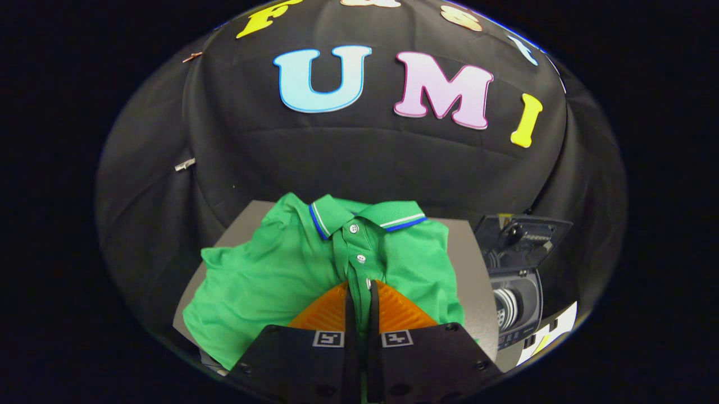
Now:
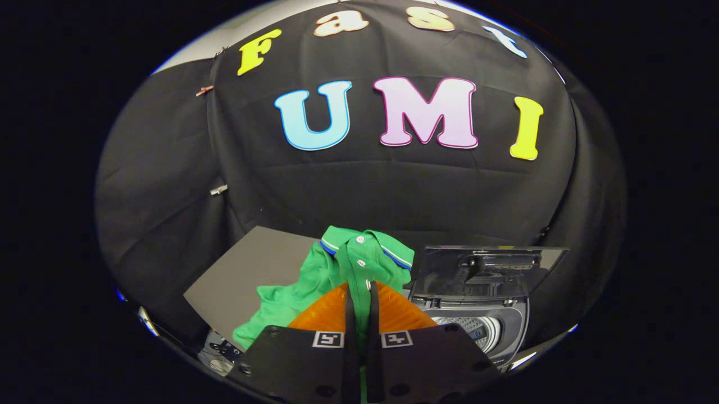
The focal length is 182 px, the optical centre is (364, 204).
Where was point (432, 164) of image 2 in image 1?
[442, 139]
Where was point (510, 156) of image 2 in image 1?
[510, 141]
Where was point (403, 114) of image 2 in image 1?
[423, 87]
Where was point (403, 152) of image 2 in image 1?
[415, 124]
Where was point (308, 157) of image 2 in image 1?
[304, 120]
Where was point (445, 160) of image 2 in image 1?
[455, 137]
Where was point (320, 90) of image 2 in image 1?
[335, 51]
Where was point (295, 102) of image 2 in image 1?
[301, 60]
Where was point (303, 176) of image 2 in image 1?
[294, 143]
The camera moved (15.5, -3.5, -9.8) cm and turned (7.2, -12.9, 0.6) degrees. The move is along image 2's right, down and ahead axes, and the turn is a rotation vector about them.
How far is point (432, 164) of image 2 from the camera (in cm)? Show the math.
Match in image 1: (442, 139)
Lens distortion: too large to triangulate
Estimated depth ~ 64.3 cm
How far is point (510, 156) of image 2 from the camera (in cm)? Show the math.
Match in image 1: (510, 141)
Lens distortion: too large to triangulate
Estimated depth ~ 54.0 cm
